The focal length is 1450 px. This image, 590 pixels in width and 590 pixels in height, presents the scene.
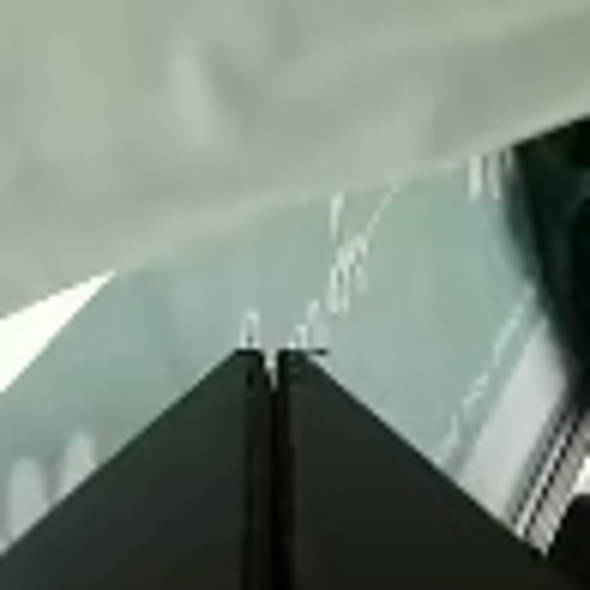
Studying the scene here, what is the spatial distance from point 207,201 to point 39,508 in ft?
0.355

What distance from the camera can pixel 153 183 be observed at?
41.9cm

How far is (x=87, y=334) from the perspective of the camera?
39.9cm

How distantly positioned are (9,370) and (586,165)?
34.5 centimetres

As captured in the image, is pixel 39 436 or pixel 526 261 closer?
pixel 39 436

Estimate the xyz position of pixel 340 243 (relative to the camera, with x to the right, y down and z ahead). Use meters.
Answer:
(0.016, -0.018, 0.514)

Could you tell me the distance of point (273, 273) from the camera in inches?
18.81

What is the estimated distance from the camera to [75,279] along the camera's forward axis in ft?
1.292

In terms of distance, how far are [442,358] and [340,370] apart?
80 millimetres

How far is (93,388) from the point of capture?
402mm

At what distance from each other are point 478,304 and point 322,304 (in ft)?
0.410

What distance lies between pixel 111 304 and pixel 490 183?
0.254 meters

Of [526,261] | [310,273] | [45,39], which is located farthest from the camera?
[526,261]

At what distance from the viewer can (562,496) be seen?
0.675 meters

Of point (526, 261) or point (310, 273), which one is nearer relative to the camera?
point (310, 273)

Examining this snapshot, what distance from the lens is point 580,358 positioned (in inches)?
27.54

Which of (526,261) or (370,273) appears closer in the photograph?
(370,273)

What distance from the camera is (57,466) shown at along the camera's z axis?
390 millimetres

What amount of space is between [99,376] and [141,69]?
0.287 ft

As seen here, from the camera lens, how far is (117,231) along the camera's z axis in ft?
1.337

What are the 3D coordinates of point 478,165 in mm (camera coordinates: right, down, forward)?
(77, -54, 607)

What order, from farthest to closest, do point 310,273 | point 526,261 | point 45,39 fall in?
point 526,261 → point 310,273 → point 45,39

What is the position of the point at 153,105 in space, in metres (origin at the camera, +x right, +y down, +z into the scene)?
(-0.041, -0.055, 0.415)
